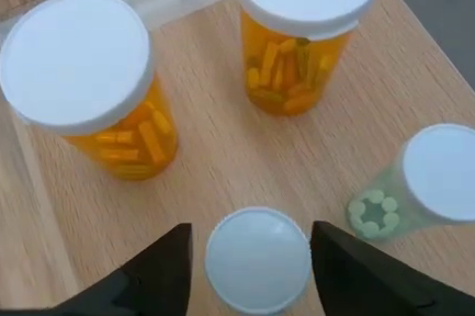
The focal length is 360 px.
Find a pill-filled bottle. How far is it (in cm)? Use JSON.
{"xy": [77, 75], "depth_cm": 9.8}
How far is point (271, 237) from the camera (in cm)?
8.5
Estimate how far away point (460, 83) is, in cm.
15.6
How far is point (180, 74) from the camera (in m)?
0.168
